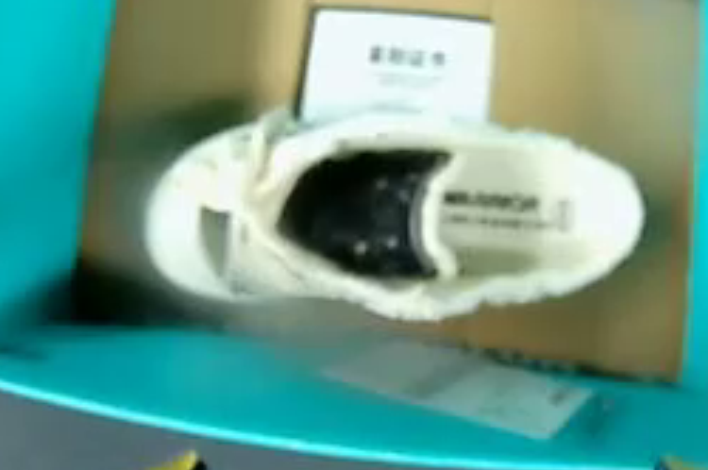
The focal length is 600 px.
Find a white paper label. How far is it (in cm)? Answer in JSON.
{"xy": [372, 58], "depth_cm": 34.0}
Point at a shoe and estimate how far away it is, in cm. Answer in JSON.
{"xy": [397, 213], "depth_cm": 26.0}
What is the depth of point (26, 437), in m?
0.35
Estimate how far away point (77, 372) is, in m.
0.22
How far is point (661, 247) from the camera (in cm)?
33.7
